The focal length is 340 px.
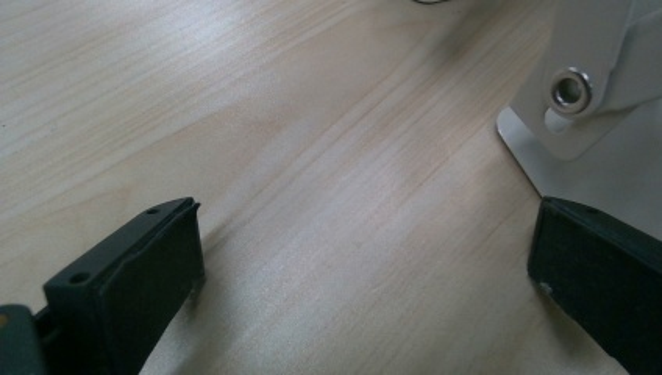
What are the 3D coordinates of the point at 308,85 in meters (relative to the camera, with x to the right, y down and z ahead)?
(-0.009, -0.040, 0.132)

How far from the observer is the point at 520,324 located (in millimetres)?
94

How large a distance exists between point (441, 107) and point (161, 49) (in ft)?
0.378

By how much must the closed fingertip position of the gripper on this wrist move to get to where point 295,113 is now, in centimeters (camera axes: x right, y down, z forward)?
(-2.3, -3.5, 1.2)

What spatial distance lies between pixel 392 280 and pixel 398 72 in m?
0.082

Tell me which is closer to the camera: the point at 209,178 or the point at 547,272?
the point at 547,272

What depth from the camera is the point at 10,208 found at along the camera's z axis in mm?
107

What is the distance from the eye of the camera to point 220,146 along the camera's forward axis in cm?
11.9

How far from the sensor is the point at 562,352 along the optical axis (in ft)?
0.299

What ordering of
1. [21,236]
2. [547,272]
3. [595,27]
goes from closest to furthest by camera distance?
[595,27], [547,272], [21,236]

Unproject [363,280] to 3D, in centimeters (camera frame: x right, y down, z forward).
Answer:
(0.9, 2.7, 9.9)

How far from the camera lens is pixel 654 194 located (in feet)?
0.318

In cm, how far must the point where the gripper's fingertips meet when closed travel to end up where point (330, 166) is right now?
1.8

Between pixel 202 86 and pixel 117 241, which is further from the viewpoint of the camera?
pixel 202 86

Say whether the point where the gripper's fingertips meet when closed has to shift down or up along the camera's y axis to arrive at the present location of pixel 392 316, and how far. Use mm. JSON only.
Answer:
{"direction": "down", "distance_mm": 29}

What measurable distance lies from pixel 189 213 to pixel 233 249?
26mm

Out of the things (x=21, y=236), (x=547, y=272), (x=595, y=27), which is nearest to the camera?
(x=595, y=27)

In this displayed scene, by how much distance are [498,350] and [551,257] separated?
3.1 centimetres

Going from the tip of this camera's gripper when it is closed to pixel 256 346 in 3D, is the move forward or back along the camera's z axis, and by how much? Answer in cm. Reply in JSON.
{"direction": "back", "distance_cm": 2.2}

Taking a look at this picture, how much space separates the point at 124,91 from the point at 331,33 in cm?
8.6

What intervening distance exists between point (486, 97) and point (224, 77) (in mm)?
102

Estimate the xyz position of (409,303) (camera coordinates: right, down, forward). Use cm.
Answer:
(2.2, 3.3, 9.6)

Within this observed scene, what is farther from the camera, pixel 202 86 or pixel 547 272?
pixel 202 86

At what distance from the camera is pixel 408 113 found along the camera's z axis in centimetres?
12.6

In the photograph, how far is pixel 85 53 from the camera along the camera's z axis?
5.41 inches

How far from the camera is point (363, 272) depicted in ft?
0.329

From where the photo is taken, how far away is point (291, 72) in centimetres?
13.4
